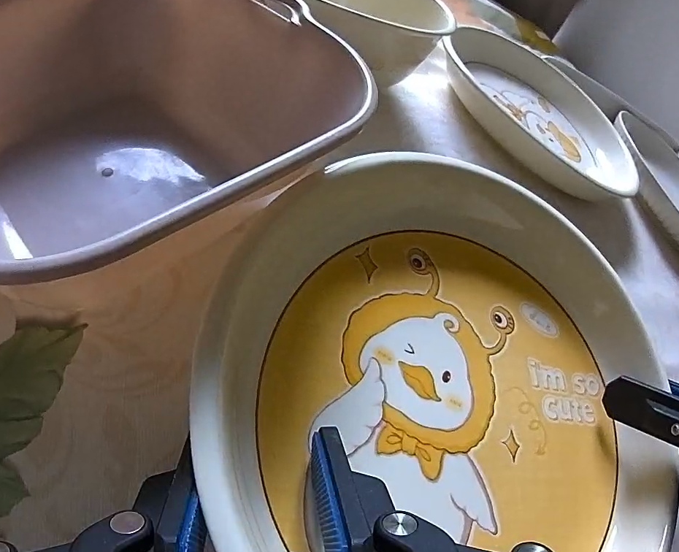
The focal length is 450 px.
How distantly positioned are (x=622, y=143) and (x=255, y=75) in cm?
31.0

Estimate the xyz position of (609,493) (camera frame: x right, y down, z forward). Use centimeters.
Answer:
(11.4, 8.2, 14.3)

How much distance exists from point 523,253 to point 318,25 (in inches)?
4.82

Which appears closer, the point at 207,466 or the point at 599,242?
the point at 207,466

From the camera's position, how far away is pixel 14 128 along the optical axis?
149 mm

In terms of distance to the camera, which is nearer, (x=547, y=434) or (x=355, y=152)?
(x=547, y=434)

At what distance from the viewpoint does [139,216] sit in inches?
6.08

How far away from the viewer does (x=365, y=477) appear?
0.298 feet

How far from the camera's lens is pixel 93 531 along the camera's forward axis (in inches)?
2.44

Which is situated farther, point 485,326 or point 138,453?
point 485,326

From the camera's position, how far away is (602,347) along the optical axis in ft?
0.56

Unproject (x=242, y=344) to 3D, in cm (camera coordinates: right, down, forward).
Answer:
(-2.5, 1.8, 11.4)

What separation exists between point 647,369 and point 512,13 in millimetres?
1389

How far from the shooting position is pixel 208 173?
17.5 centimetres

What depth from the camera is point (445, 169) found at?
16.3 cm

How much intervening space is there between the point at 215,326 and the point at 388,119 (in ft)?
0.59

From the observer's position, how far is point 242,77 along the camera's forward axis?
0.17 metres
